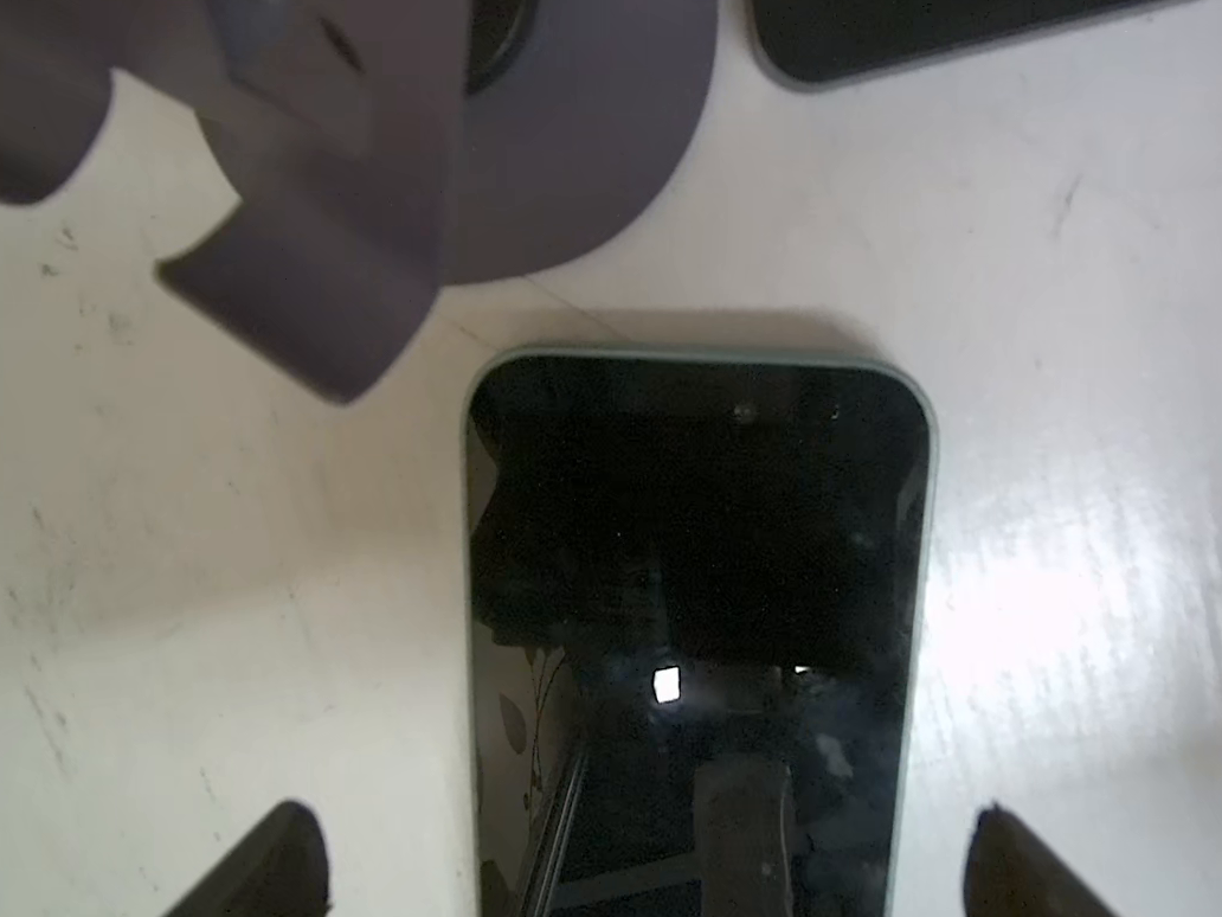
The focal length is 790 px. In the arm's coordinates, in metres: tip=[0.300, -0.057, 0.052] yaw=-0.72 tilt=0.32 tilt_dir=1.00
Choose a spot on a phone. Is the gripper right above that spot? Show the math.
Phone: pixel (690, 498)
Where the gripper would land: (657, 688)
Error right in the picture ≈ 0.006 m
Error up in the picture ≈ 0.032 m
Picture right, in the arm's axes = (cos(yaw), sin(yaw)) = (cos(-0.72), sin(-0.72)) = (0.752, -0.659)
Picture up, in the arm's axes = (-sin(yaw), cos(yaw)) = (0.659, 0.752)
Move = error right * picture right + error up * picture up = 0.006 * (0.752, -0.659) + 0.032 * (0.659, 0.752) = (0.026, 0.020) m
Target = tip + move = (0.300, -0.057) + (0.026, 0.020) = (0.326, -0.037) m
Length of the move = sqrt(0.026^2 + 0.020^2) = 0.033 m
Lined up (within 0.02 m)? 0.033 >= 0.02, so no
